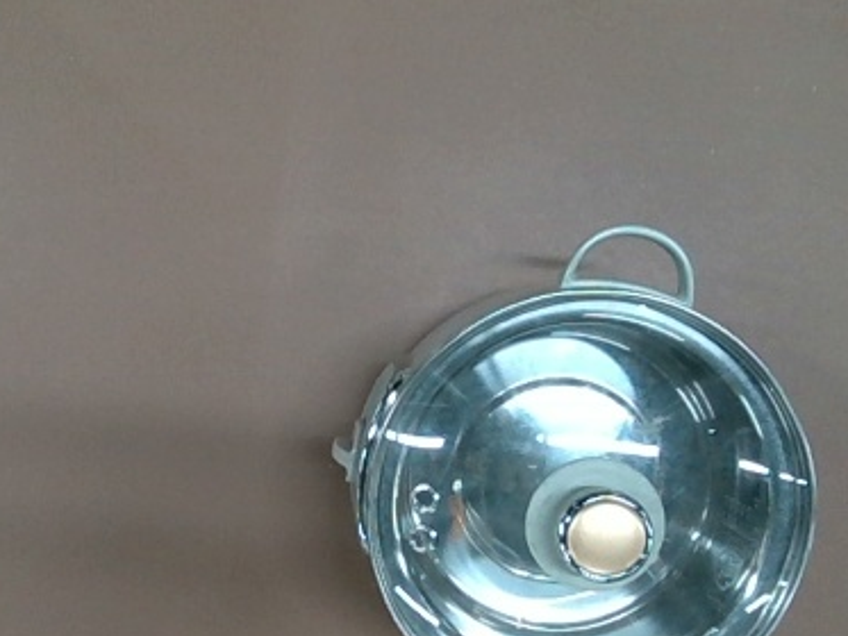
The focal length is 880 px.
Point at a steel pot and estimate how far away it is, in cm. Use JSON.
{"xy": [580, 478], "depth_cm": 44.4}
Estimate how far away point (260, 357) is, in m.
0.60
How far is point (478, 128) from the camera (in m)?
0.58
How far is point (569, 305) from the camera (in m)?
0.47
